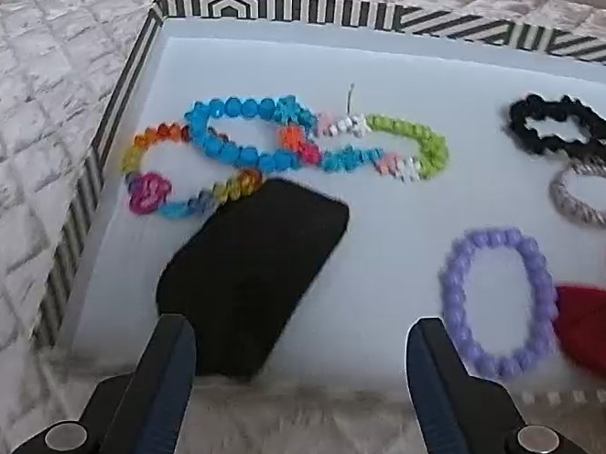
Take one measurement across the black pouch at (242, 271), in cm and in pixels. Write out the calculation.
True size ≈ 5.2 cm
Endpoints: (189, 238), (297, 305)
Apparent size = √((297 - 189)² + (305 - 238)²) = 127 px
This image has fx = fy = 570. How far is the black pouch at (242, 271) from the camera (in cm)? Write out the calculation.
Distance = focal length × true size / apparent size = 570 × 5.2 / 127 = 23.3 cm
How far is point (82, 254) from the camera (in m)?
0.238
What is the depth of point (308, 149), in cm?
28.2
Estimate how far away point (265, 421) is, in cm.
21.7
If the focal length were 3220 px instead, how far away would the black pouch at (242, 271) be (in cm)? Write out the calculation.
Distance = focal length × true size / apparent size = 3220 × 5.2 / 127 = 131.8 cm
